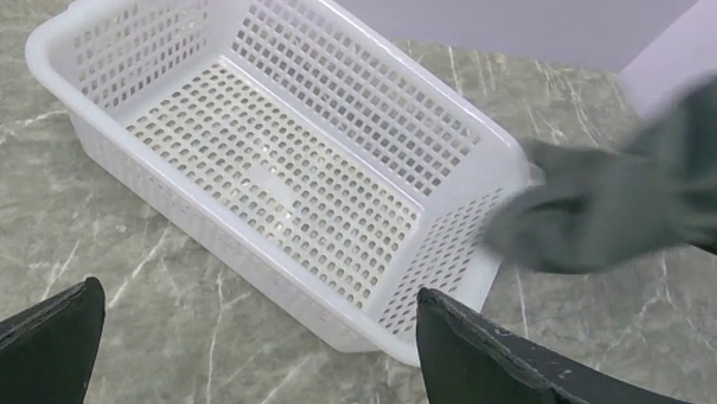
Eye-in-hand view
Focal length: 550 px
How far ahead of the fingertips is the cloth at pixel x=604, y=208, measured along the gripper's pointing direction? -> 15.9 cm
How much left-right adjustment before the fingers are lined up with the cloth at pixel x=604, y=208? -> right: 21.6 cm
